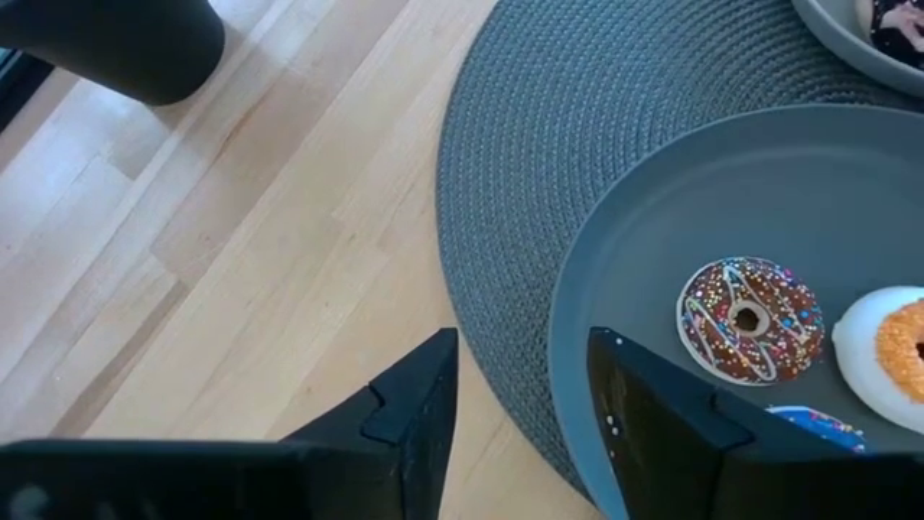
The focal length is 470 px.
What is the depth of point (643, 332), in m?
0.192
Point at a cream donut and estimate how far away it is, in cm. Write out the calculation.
Location: (877, 334)
Endpoints: (877, 291), (877, 412)
Apparent span = 412 - 291 = 121 px
Real span: about 4.3 cm
Distance = focal length * real span / apparent span = 470 * 4.3 / 121 = 16.7 cm
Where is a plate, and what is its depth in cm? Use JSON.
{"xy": [787, 187], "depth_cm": 19.3}
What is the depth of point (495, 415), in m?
0.203
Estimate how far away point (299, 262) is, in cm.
24.8
